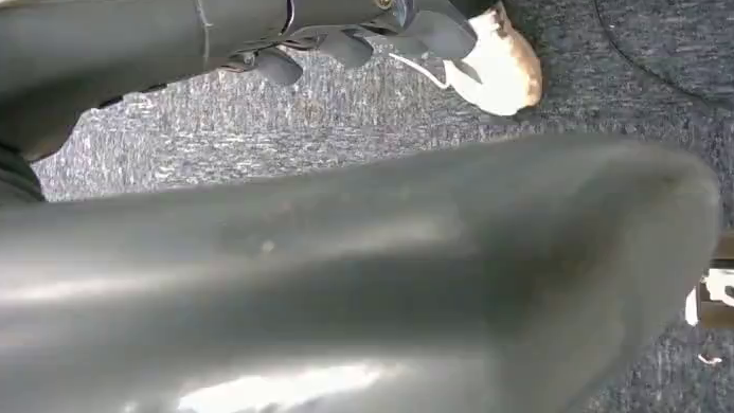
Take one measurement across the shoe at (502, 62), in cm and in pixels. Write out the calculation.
Physical size: about 10.6 cm
Edge pixels: (459, 92), (529, 44)
Size in the image = sqrt((529 - 459)^2 + (92 - 44)^2) = 85 px
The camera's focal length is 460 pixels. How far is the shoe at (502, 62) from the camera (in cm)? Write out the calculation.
Distance = focal length * physical size / size in the image = 460 * 10.6 / 85 = 57.4 cm
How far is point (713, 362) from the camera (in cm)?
56.4
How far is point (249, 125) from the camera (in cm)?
78.6
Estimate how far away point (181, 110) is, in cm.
83.3
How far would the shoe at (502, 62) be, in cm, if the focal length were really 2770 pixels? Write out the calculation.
Distance = focal length * physical size / size in the image = 2770 * 10.6 / 85 = 345.4 cm
